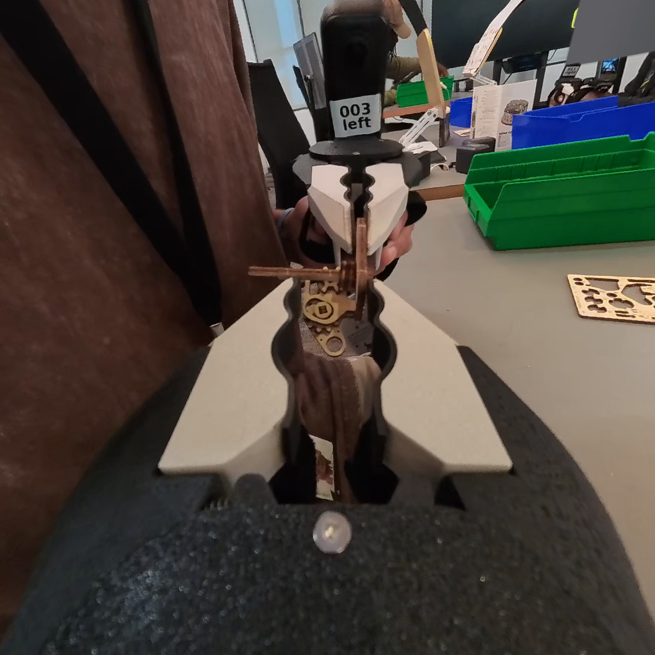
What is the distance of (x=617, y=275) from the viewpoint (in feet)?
1.232

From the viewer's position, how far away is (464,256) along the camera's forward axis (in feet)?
1.565

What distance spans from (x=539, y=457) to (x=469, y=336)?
29.7cm

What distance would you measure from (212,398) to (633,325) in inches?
16.10

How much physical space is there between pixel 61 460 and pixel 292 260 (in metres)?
0.232

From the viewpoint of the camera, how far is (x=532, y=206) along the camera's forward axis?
1.363ft

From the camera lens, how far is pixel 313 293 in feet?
0.507

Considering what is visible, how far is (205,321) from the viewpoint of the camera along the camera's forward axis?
219 millimetres

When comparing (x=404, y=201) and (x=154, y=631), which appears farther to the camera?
(x=404, y=201)

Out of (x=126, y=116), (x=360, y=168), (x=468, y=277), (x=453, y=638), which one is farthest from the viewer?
(x=468, y=277)

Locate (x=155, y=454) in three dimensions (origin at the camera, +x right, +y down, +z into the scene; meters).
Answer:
(-0.035, 0.026, 0.068)

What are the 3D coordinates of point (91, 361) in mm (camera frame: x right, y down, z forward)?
(-103, 14, 143)

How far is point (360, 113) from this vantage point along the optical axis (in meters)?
0.239

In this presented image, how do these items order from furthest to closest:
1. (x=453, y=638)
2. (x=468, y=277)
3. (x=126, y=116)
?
(x=468, y=277), (x=126, y=116), (x=453, y=638)

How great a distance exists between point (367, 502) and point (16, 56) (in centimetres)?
28.4

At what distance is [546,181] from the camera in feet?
1.283

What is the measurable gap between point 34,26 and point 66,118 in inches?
1.09

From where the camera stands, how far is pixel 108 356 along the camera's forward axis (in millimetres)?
151

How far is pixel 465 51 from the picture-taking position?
2.859 meters

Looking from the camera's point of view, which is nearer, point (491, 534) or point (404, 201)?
point (491, 534)

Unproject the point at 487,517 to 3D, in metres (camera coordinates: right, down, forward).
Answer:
(0.028, 0.033, 0.055)

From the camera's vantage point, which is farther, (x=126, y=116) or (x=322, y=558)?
(x=126, y=116)

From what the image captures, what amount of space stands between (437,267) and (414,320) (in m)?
0.397
